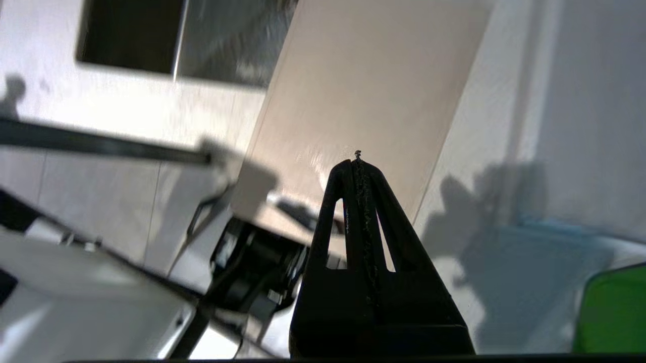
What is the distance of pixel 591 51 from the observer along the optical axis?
1.158 ft

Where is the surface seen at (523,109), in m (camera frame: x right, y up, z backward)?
(0.241, 0.089, -0.389)

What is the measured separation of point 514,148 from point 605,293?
20.3cm

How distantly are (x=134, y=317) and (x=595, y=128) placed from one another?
0.599 meters

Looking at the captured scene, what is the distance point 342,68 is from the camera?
0.458m

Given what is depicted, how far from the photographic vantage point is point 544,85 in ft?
1.190

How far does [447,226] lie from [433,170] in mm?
75

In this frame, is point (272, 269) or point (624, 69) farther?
point (272, 269)

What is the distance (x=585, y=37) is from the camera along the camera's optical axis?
0.357 metres

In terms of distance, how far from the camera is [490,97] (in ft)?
1.386

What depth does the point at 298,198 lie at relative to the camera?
0.456m

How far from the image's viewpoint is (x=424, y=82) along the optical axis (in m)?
0.436

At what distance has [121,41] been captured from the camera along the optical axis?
604 mm

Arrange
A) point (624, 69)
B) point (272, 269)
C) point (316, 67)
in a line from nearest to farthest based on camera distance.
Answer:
point (624, 69) → point (316, 67) → point (272, 269)

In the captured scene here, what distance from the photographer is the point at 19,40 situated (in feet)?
1.722

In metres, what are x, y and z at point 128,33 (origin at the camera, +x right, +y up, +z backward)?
(-0.371, 0.286, -0.618)

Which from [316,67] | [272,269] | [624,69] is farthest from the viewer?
[272,269]

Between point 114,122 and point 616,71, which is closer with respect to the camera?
point 616,71

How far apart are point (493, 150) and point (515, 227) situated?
0.101 metres

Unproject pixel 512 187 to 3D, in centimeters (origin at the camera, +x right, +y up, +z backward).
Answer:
(23.6, -0.6, -40.5)

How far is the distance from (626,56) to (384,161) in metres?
0.280

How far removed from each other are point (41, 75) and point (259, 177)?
16.53 inches

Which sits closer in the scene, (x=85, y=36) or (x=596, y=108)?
(x=596, y=108)
